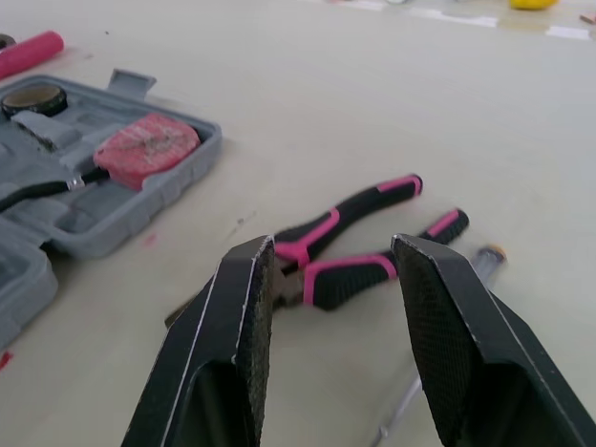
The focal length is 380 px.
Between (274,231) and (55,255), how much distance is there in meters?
0.11

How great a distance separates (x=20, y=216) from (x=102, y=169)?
5.4cm

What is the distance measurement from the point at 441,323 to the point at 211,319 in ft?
0.14

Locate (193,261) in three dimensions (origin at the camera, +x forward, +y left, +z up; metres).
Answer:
(0.189, 0.053, -0.019)

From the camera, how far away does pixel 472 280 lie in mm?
71

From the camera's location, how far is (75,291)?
0.17m

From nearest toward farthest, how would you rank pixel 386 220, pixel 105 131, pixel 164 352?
pixel 164 352 < pixel 386 220 < pixel 105 131

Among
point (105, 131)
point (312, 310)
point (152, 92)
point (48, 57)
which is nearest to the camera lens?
point (312, 310)

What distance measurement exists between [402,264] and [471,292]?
2.8 centimetres

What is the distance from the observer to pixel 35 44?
0.37 metres

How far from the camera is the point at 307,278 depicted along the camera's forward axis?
0.17 metres

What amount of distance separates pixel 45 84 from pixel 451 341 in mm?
360

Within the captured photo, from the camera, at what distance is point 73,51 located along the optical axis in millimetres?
397

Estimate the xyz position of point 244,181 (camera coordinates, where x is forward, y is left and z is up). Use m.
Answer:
(0.233, 0.033, 0.025)

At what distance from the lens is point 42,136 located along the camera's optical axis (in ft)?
0.83

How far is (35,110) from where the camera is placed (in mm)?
279

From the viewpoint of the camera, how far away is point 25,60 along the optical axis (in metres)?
0.36

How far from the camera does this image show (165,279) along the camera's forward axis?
0.592 ft

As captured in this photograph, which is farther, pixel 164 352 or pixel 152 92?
pixel 152 92

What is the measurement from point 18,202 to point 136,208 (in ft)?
0.22

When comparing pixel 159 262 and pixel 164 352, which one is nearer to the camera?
pixel 164 352

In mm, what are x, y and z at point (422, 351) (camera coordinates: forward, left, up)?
(80, -27, -28)
